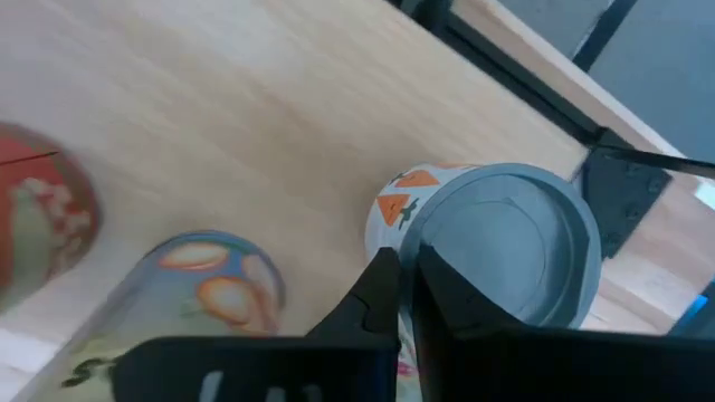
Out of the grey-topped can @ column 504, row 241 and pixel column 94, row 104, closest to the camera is the grey-topped can @ column 504, row 241.
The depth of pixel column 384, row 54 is 6 inches.
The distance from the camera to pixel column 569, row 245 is 5 inches.
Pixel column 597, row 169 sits 8 inches from the camera.
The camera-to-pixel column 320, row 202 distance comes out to 7 inches.
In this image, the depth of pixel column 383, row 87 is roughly 6 inches.
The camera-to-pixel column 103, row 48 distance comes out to 5 inches.
